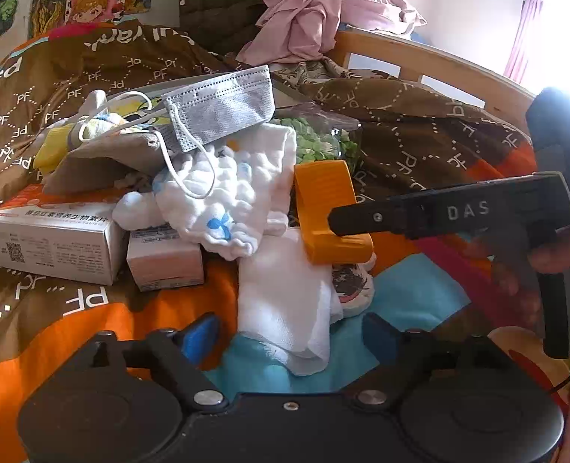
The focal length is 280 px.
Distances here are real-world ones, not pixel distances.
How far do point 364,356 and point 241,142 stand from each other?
183 mm

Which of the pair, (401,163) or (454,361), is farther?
(401,163)

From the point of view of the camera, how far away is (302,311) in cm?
15.6

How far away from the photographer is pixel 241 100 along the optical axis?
195 millimetres

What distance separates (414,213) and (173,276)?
0.519 feet

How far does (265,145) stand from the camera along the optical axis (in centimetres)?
22.3

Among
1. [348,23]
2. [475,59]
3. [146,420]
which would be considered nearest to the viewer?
[146,420]

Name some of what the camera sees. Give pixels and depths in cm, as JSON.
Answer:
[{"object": "small box", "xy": [166, 259], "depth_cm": 17.5}, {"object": "large white box", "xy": [52, 239], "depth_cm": 14.4}, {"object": "orange strap", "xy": [317, 201], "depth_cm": 20.3}, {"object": "white cloth", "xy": [288, 302], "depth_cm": 16.1}]

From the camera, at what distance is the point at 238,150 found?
219 mm

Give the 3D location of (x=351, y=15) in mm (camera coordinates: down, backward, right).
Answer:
(-537, -524, 157)

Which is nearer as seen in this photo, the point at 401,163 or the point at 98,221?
the point at 98,221

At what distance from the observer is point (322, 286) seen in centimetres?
17.1

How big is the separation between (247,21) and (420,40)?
2.29 meters

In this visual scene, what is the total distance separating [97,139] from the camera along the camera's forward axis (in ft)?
0.51

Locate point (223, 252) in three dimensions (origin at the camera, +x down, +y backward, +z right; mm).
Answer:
(13, -180, -40)

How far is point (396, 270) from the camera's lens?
20.0cm

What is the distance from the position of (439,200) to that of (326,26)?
1.954ft

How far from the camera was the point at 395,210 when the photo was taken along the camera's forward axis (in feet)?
0.46
